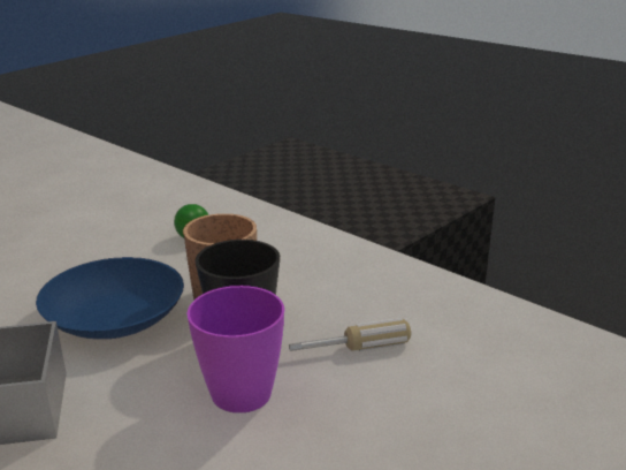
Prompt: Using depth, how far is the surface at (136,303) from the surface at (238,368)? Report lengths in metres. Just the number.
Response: 0.203

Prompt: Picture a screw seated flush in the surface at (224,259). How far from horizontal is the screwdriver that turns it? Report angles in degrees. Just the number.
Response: 8

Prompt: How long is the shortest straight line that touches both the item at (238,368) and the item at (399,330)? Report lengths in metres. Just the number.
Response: 0.032

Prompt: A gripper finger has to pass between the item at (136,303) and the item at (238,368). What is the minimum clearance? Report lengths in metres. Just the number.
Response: 0.071

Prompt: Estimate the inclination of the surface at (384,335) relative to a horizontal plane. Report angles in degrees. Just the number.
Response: 67

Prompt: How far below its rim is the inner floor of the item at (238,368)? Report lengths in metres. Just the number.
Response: 0.070

